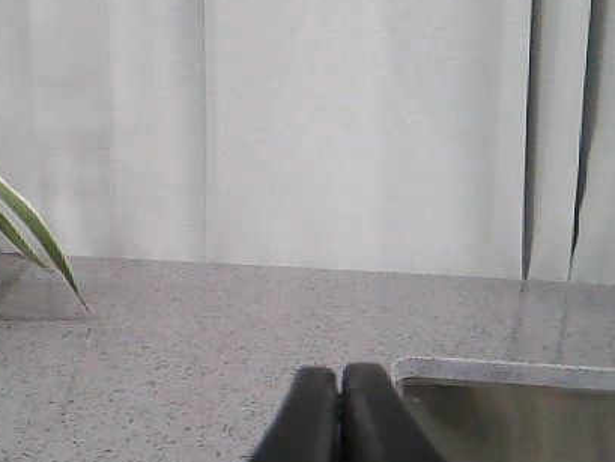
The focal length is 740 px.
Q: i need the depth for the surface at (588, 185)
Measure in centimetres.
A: Approximately 60.0 centimetres.
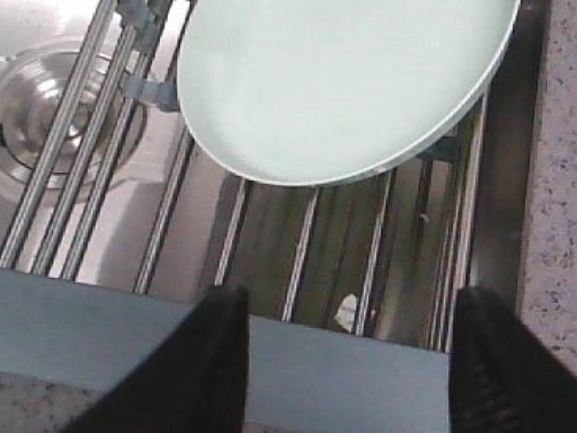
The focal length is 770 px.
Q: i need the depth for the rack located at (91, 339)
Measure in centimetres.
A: Approximately 27.8 centimetres.
